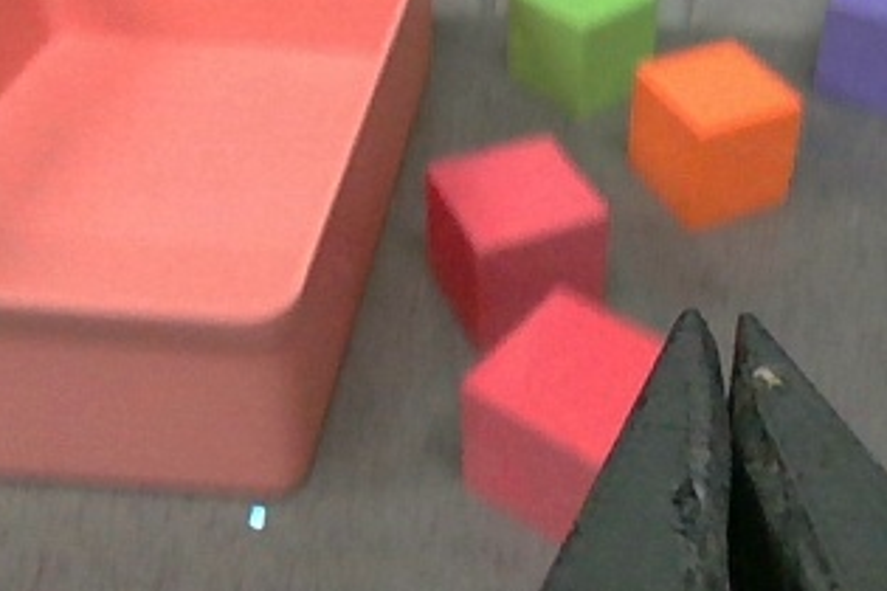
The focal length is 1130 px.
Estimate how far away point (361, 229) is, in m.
0.471
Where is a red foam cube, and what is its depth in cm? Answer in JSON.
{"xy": [553, 395], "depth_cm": 38.0}
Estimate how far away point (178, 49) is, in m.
0.659
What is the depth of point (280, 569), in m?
0.385
